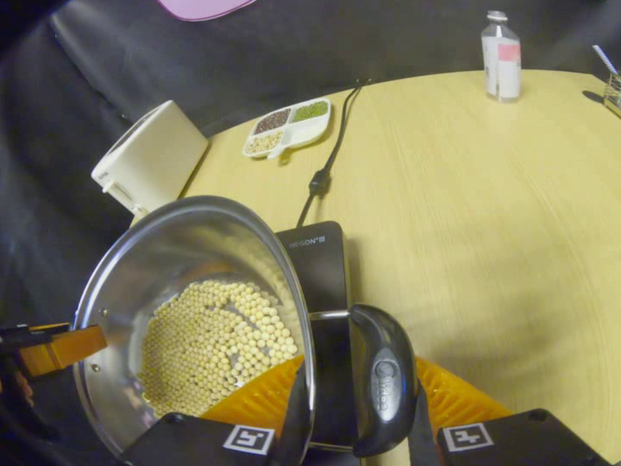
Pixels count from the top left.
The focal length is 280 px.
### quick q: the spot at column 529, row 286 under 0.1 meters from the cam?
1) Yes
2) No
2) No

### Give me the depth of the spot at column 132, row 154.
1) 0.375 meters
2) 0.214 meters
1) 0.375 meters

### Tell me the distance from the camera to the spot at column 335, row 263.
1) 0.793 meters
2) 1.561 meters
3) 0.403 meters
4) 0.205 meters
4) 0.205 meters

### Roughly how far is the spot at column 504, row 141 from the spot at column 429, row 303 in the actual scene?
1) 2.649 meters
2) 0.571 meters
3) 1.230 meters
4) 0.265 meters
4) 0.265 meters

